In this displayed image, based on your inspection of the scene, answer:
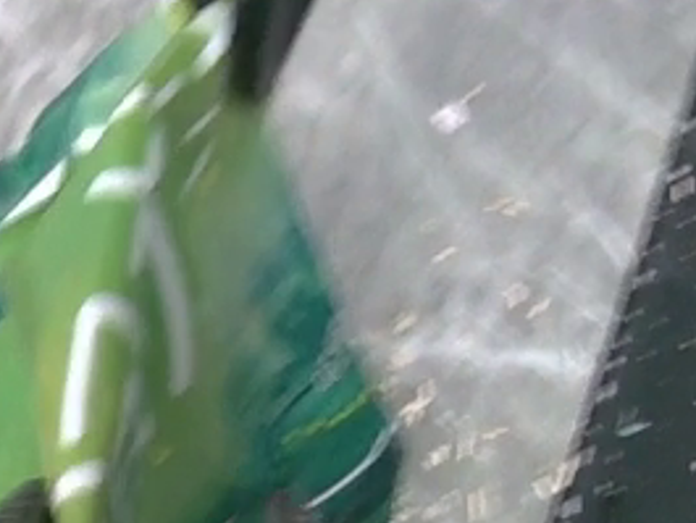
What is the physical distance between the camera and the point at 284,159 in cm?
35.7

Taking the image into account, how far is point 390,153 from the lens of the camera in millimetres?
361

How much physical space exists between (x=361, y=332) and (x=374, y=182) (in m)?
0.06

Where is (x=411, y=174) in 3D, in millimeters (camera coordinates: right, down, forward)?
(20, -28, 358)

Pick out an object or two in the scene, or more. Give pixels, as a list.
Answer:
- bag (156,382)

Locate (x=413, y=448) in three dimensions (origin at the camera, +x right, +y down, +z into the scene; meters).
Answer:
(0.020, 0.057, 0.317)

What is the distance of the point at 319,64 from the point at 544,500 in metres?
0.17

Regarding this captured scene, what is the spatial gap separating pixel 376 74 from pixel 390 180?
42mm

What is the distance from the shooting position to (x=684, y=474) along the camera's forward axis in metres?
0.32

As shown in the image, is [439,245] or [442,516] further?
[439,245]

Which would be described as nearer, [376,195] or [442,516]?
[442,516]

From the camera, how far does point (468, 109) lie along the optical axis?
370 millimetres

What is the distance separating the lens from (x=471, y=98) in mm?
373

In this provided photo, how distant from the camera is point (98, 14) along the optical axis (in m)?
0.38

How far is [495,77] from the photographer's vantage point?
377 millimetres

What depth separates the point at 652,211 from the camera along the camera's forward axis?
0.36 m

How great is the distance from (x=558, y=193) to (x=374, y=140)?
63mm
